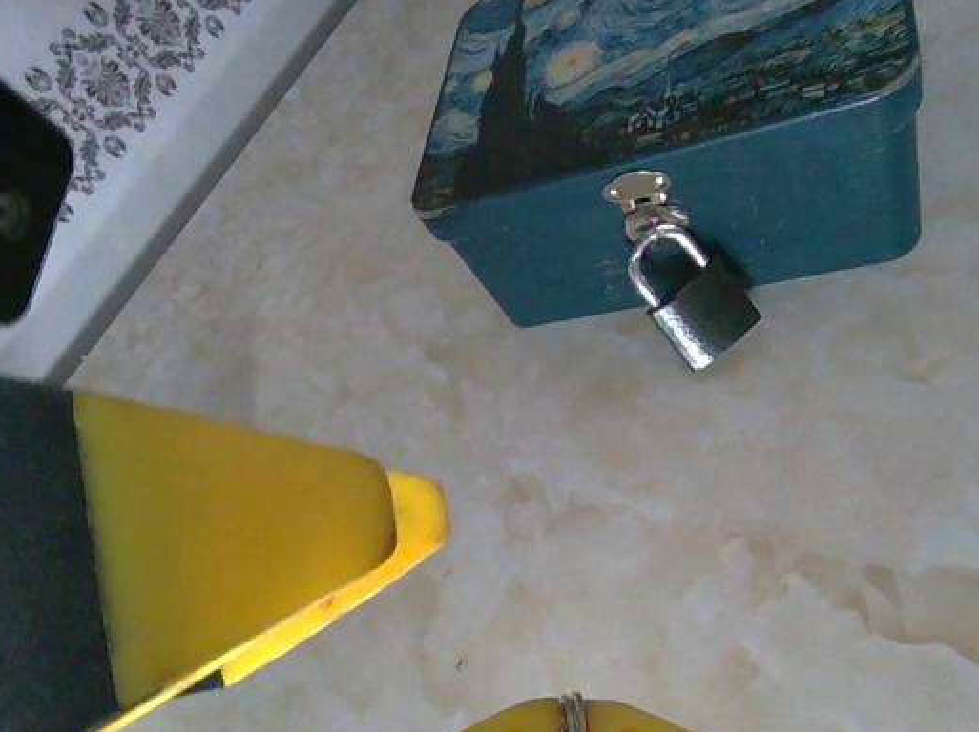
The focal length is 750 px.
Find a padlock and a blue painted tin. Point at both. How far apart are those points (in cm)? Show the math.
Padlock: pixel (695, 309), depth ≈ 26.6 cm
Blue painted tin: pixel (695, 109), depth ≈ 23.5 cm
Offset across the image ≈ 5.7 cm
Depth offset = 26.6 - 23.5 = 3.1 cm
Straight-line distance = √(offset across the image² + depth offset²) = √(5.7² + 3.1²) = 6.5 cm
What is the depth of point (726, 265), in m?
0.279
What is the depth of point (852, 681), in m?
0.212
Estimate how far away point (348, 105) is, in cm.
49.4
